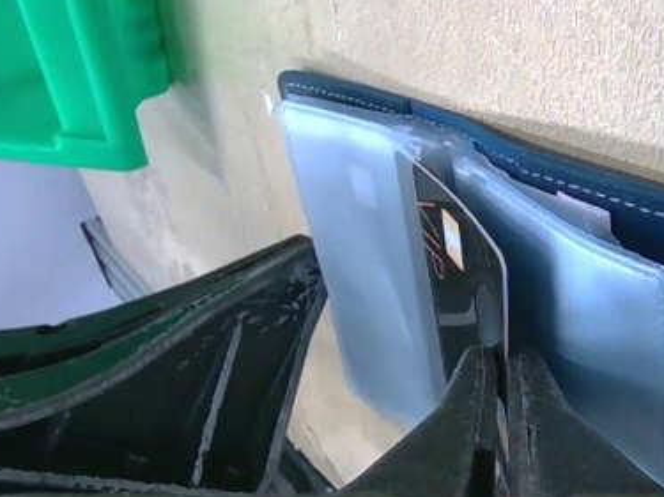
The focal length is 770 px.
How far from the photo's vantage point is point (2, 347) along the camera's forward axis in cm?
23.3

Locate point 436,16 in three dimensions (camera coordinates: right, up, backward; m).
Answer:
(0.021, 0.046, -0.153)

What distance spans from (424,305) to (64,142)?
0.176 m

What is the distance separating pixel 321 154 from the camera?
7.71 inches

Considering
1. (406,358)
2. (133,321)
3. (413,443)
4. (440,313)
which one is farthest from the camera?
(133,321)

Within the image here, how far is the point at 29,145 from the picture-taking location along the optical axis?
0.311m

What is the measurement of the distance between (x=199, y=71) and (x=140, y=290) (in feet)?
1.275

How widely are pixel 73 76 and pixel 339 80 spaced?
12.2 cm

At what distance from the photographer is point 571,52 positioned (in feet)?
0.404

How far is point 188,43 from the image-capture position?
0.950 ft

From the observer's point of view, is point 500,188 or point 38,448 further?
point 38,448

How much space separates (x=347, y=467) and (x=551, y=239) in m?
0.261

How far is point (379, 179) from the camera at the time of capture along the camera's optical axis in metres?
0.178

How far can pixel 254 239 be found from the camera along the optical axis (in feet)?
1.079

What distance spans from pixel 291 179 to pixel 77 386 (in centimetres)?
9.2

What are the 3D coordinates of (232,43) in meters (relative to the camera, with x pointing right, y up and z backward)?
(-0.029, 0.063, -0.253)

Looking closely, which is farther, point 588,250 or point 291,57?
point 291,57

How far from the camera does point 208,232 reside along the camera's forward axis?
38.9 centimetres

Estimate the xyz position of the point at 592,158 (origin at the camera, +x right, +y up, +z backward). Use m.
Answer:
(0.045, 0.016, -0.129)

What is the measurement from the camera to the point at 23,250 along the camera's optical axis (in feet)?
2.358

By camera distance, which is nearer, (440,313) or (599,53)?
(599,53)

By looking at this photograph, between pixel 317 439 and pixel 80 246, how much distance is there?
0.417m

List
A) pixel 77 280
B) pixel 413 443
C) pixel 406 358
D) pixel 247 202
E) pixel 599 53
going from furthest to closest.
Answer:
pixel 77 280
pixel 247 202
pixel 406 358
pixel 599 53
pixel 413 443
